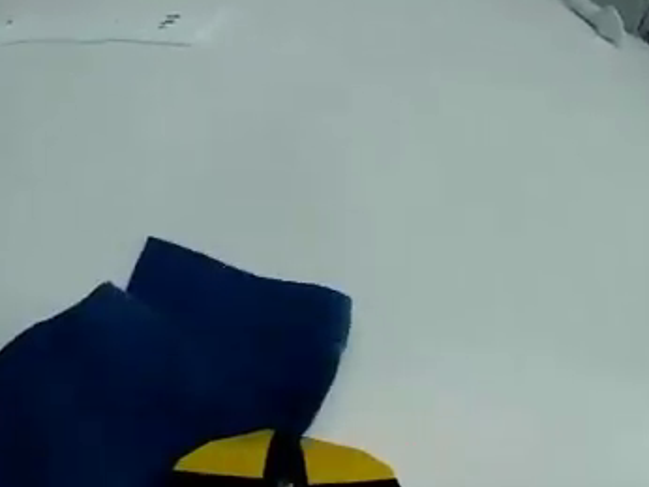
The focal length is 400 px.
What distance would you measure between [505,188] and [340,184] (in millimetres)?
96

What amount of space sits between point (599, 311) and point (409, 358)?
11.7cm

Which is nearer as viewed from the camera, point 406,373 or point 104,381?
point 104,381

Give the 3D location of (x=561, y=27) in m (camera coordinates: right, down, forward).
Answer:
(0.338, -0.297, 0.415)

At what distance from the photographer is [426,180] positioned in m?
0.194

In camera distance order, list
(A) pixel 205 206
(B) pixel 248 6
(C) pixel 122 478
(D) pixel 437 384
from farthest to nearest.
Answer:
1. (B) pixel 248 6
2. (A) pixel 205 206
3. (D) pixel 437 384
4. (C) pixel 122 478

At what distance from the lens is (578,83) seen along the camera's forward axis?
1.029 feet

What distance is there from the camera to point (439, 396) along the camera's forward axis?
0.449 ft

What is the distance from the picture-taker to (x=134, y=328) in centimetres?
12.5

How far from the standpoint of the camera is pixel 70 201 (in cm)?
15.6

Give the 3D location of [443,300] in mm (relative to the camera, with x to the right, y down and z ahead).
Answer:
(50, 23, 159)

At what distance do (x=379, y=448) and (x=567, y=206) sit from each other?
178 mm

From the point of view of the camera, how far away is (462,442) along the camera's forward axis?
5.04 inches

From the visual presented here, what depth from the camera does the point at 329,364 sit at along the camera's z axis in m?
0.134

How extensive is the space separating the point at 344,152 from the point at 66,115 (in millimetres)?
162

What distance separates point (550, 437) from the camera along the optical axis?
0.434 ft

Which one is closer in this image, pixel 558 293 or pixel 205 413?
pixel 205 413

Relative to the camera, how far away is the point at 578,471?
0.125m

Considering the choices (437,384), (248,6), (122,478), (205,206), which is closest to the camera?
(122,478)

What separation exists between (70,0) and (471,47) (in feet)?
1.255

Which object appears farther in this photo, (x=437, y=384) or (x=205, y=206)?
(x=205, y=206)

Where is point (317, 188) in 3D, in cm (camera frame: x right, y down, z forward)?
(-0.3, -2.5, 18.0)

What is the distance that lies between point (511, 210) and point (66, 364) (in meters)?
0.214
